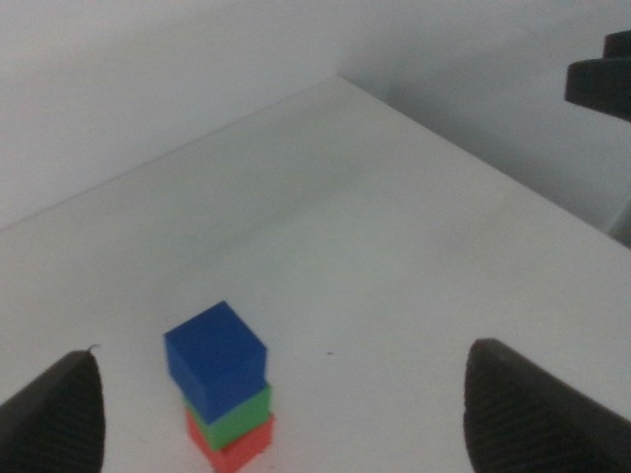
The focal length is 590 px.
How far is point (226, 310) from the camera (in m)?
0.418
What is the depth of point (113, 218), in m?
0.700
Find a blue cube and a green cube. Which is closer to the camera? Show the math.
Blue cube: pixel (216, 350), depth ≈ 39.8 cm
Green cube: pixel (247, 415), depth ≈ 44.9 cm
Compare the depths: 39.8 < 44.9
Answer: blue cube
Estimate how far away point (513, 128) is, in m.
0.887
